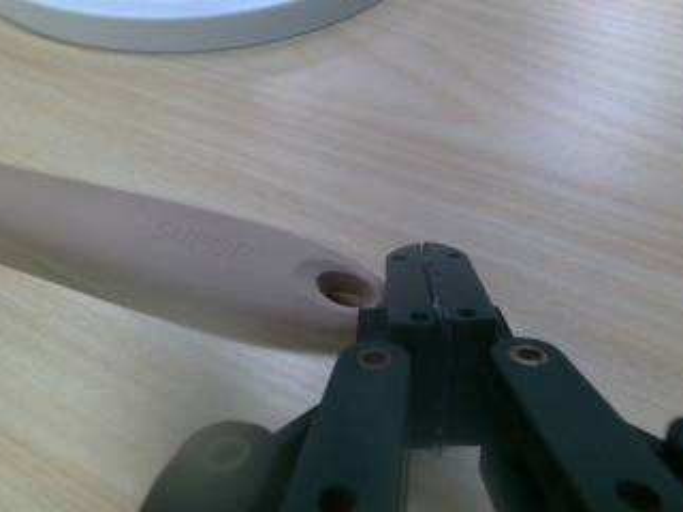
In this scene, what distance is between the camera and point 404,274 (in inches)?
3.50

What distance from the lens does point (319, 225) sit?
12.7 cm

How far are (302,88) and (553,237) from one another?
0.092m

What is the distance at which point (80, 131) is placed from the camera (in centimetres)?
14.7

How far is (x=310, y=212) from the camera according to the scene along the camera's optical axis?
0.129 metres

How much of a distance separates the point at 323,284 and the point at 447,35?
121mm

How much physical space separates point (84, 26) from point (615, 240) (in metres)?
0.179

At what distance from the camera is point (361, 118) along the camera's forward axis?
14.6 cm

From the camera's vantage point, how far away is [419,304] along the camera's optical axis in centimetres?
7.9

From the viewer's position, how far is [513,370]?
0.065 metres

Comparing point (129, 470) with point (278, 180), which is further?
point (278, 180)

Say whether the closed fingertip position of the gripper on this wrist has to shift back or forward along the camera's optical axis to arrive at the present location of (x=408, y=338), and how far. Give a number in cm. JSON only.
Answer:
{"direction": "back", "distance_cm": 3.7}

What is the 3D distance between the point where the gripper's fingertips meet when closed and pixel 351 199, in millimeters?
34

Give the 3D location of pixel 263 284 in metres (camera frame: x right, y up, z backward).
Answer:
(-0.014, -0.005, -0.090)

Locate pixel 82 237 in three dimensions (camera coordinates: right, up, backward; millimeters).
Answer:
(-62, 4, -116)

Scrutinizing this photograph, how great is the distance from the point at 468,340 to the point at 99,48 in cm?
16.2

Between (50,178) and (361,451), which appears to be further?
(50,178)

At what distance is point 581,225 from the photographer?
12.4 cm

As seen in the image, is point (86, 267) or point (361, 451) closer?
point (361, 451)

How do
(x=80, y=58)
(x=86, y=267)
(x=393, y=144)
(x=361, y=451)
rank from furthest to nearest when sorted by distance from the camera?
(x=80, y=58) > (x=393, y=144) > (x=86, y=267) > (x=361, y=451)

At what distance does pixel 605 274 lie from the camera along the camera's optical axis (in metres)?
0.117

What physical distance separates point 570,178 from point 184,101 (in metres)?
0.122

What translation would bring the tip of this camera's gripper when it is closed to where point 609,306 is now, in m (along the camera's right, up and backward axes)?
(0.050, -0.006, -0.001)

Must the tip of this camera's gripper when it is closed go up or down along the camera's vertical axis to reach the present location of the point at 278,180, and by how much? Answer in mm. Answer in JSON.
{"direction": "up", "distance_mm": 28}

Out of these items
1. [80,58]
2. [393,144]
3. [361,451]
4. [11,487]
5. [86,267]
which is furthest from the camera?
[80,58]

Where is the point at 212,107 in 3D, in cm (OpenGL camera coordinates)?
(-4.0, 4.7, -15.0)

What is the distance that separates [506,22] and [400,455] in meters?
0.171
